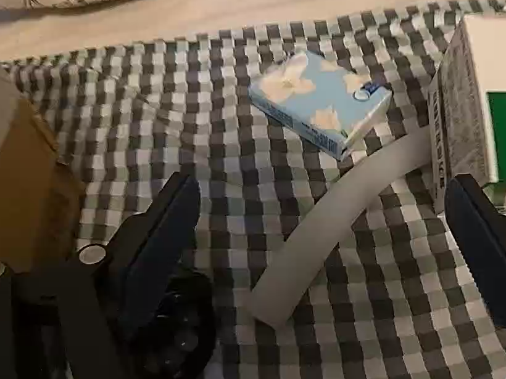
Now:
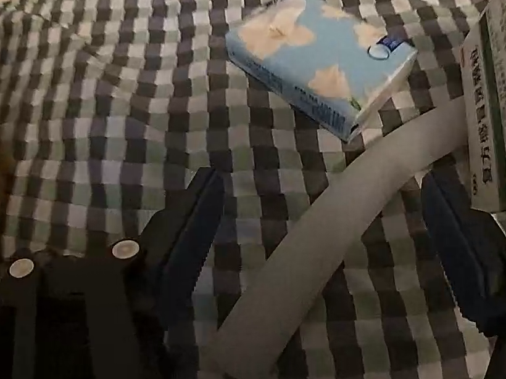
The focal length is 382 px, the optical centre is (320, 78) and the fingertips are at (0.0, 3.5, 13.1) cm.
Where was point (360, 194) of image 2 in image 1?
[350, 197]
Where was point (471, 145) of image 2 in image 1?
[433, 161]
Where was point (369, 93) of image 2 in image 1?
[354, 126]
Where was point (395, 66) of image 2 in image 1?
[374, 105]
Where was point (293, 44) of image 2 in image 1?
[299, 92]
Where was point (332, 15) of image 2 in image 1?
[328, 68]
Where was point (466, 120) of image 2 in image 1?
[430, 142]
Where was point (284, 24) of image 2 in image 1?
[292, 77]
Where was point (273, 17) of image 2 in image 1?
[284, 72]
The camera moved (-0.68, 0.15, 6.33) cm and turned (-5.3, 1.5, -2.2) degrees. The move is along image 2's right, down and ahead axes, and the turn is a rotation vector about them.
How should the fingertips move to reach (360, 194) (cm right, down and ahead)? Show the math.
Match in image 1: (350, 197)
Lens distortion: small
With the camera's turn undone = (350, 197) rotated by (5.3, -1.5, 2.2) degrees = (336, 160)
Disparity in y = 160 - 194 = -34 px
Pixels from centre = 160 - 78 = 82 px
Depth = (focal length * move down - pixels from centre * move ahead) / disparity = (382 * 0.15 - 82 * 6.33) / (-34) = (57.3 - 519.06) / (-34) = -461.76 / (-34) = 13.6 cm
Right of the camera: about 1.5 cm
Down from the camera: about 4.3 cm
From the fingertips = (right, down, depth) - fingertips = (1.5, 4.3, 13.6) - (0.0, 3.5, 13.1) = (1.5, 0.8, 0.5) cm
Between the fingers? yes
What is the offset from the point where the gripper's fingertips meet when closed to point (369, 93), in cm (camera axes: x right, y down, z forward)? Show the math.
Match in image 1: (354, 126)
Lens distortion: small
With the camera's turn undone = (354, 126) rotated by (5.3, -1.5, 2.2) degrees = (343, 91)
Disparity in x = 343 - 369 = -26 px
Pixels from centre = 343 - 320 = 23 px
Depth = (focal length * move right - pixels from centre * move ahead) / disparity = (382 * (-0.68) - 23 * 6.33) / (-26) = (-259.76 - 145.59) / (-26) = -405.35 / (-26) = 15.6 cm
Right of the camera = (x - centre x) * depth / focal length = (369 - 320) * 15.6 / 382 = 2.0 cm
Down from the camera = (y - centre y) * depth / focal length = (93 - 78) * 15.6 / 382 = 0.6 cm
From the fingertips = (right, down, depth) - fingertips = (2.0, 0.6, 15.6) - (0.0, 3.5, 13.1) = (2.0, -2.9, 2.5) cm
Between the fingers? no
